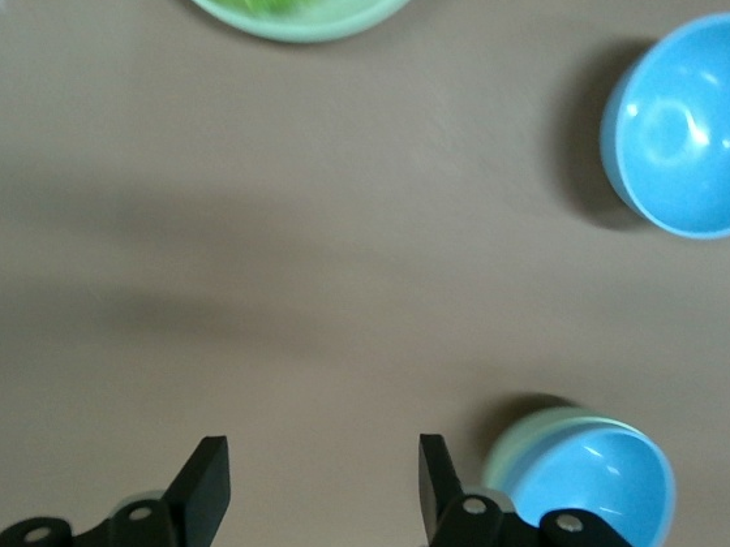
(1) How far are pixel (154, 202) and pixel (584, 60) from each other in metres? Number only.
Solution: 0.310
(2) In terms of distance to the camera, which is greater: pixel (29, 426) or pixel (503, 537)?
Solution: pixel (29, 426)
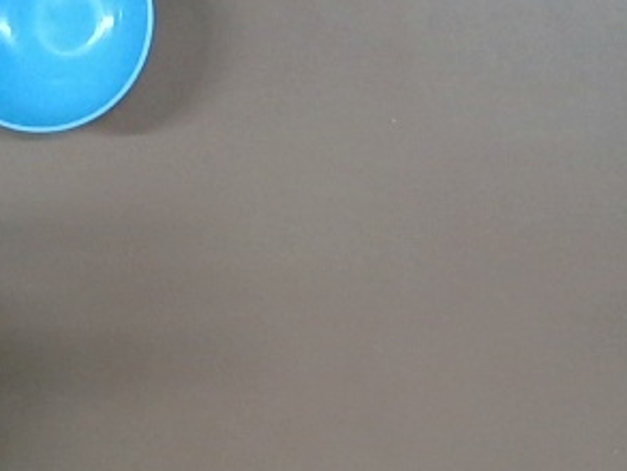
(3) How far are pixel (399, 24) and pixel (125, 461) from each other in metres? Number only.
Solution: 0.348
